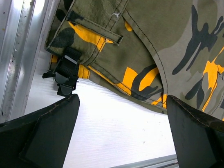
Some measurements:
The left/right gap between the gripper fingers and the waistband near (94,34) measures 2.8 cm left.
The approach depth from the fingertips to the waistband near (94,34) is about 5.4 cm.
